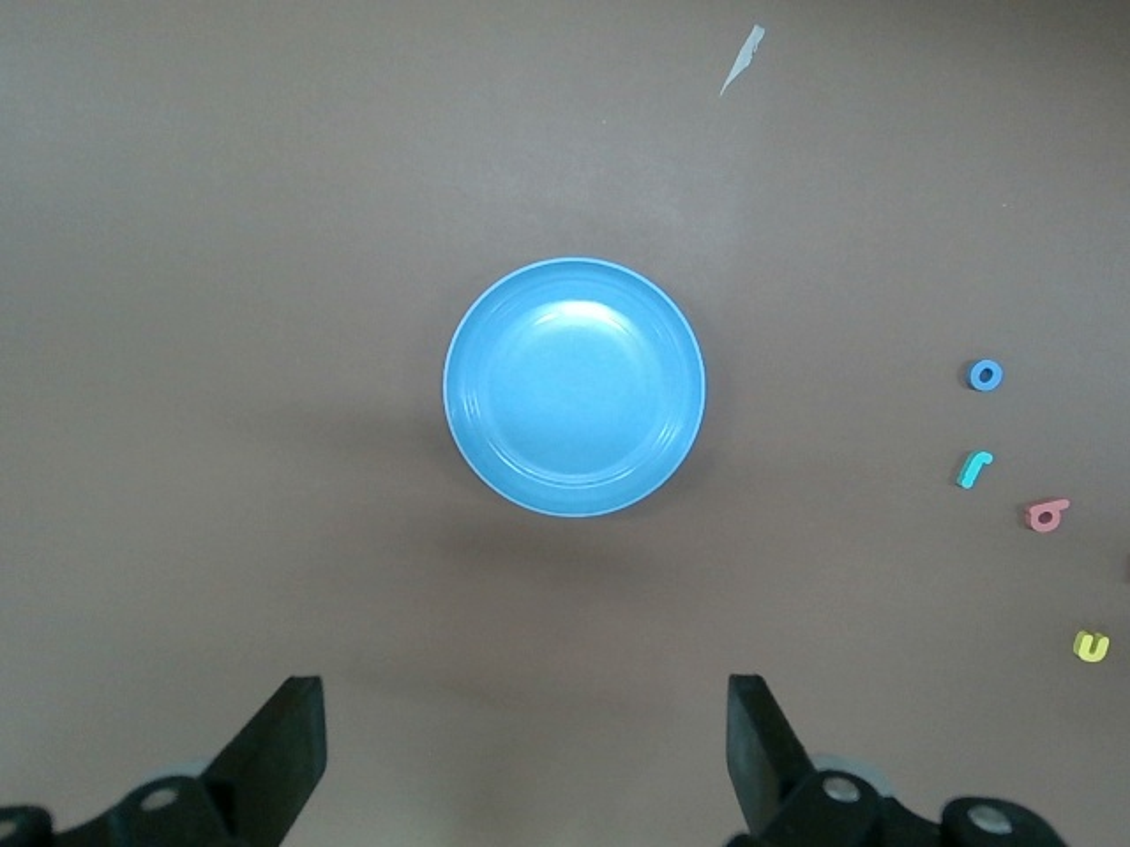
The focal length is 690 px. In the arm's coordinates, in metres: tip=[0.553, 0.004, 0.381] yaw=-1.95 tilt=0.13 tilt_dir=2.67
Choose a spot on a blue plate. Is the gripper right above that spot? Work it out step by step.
Blue plate: pixel (574, 390)
Where the gripper would land: (562, 407)
Gap right in the picture ≈ 0.010 m
Gap up in the picture ≈ 0.013 m
Picture right, in the arm's axes = (cos(yaw), sin(yaw)) = (cos(-1.95), sin(-1.95)) = (-0.370, -0.929)
Picture up, in the arm's axes = (-sin(yaw), cos(yaw)) = (0.929, -0.370)
Move = gap right × picture right + gap up × picture up = 0.010 × (-0.370, -0.929) + 0.013 × (0.929, -0.370) = (0.008, -0.014) m
New position = tip + move = (0.553, 0.004) + (0.008, -0.014) = (0.561, -0.010) m
Length of the move = √(0.008² + (-0.014)²) = 0.016 m
Lined up (within 0.02 m)? 0.016 < 0.02, so yes
